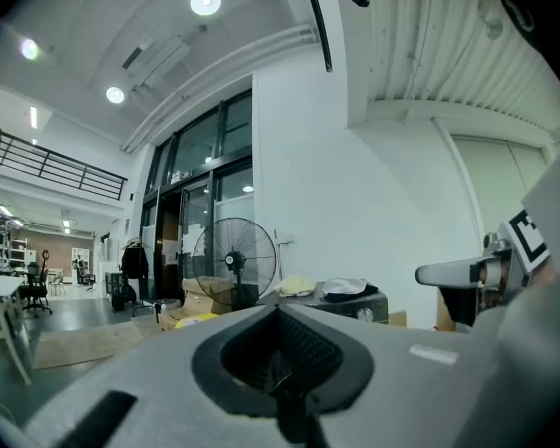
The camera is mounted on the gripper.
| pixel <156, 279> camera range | 238 centimeters |
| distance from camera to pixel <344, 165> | 141 centimeters |
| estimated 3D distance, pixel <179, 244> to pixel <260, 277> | 174 centimeters |
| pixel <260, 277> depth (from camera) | 146 centimeters |
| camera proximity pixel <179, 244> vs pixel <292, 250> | Pixel <292, 250> |
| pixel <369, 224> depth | 125 centimeters |
